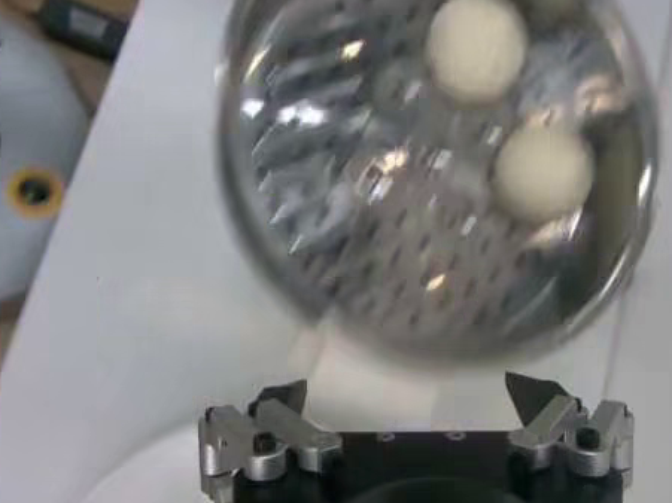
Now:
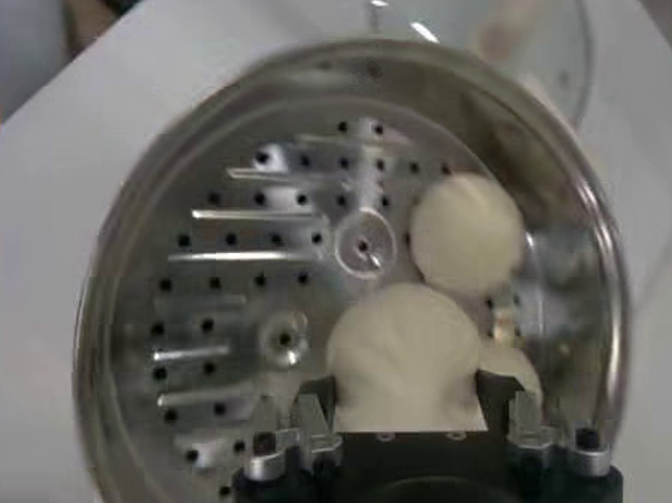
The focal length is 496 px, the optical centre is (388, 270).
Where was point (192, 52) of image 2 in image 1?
[200, 26]
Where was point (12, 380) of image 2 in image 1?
[180, 326]
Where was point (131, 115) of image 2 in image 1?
[176, 95]
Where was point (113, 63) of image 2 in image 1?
[146, 59]
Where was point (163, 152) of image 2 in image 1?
[234, 46]
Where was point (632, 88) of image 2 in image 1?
out of view
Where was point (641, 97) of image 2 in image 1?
out of view
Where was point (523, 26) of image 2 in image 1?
out of view
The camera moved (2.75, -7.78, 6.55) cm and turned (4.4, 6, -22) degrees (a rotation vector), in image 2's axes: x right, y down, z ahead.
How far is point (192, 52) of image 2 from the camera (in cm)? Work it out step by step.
Same point in image 1: (200, 26)
Lens distortion: small
Corrected for the turn = (200, 26) rotated by (-4.4, -6, 22) degrees = (248, 2)
Parallax in x = 248 − 192 = 56 px
Pixels from centre = 248 − 388 = -140 px
Depth = (focal length × move right − pixels from centre × move ahead) / parallax = (496 × 2.75 − (-140) × 6.55) / 56 = (1364 − (-917)) / 56 = 2281 / 56 = 40.7 cm
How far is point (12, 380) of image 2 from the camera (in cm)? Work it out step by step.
Same point in image 1: (180, 326)
Lens distortion: small
Corrected for the turn = (180, 326) rotated by (-4.4, -6, 22) degrees = (102, 270)
Parallax in y = 270 − 380 = -110 px
Pixels from centre = 270 − 270 = 0 px
Depth = (focal length × move down − pixels from centre × move ahead) / parallax = (496 × (-7.78) − 0 × 6.55) / (-110) = (-3858.88 − 0) / (-110) = -3858.88 / (-110) = 35.1 cm
